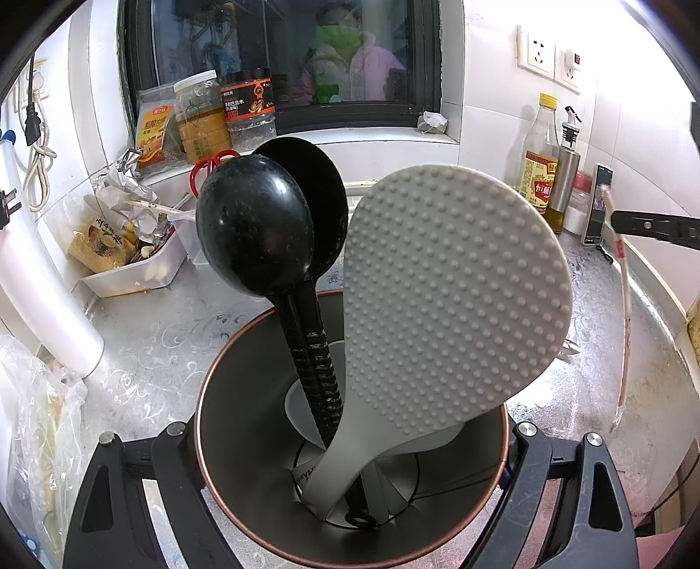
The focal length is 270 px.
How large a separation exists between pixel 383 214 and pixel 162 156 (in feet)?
1.570

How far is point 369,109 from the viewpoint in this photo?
0.396 m

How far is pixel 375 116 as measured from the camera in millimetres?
404

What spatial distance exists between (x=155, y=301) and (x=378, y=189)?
36.4cm

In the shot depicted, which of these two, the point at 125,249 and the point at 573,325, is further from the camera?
the point at 125,249

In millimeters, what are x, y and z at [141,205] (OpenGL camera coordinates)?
(-256, 118, -245)

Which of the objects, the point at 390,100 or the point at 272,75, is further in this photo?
the point at 390,100

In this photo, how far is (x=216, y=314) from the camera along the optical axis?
279 mm

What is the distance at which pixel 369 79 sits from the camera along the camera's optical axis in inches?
14.80

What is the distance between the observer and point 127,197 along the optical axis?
22.4 cm

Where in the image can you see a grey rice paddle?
[455,298]

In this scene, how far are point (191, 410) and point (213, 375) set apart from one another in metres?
0.156

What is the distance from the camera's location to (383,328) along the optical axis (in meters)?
0.069

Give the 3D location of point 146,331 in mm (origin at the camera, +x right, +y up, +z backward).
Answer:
(-250, -38, -263)

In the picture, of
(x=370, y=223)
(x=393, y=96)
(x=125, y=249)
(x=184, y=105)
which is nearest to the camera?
(x=370, y=223)

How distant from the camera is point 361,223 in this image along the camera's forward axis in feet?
0.216

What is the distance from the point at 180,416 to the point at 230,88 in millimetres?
416

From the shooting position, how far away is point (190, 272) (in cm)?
33.9
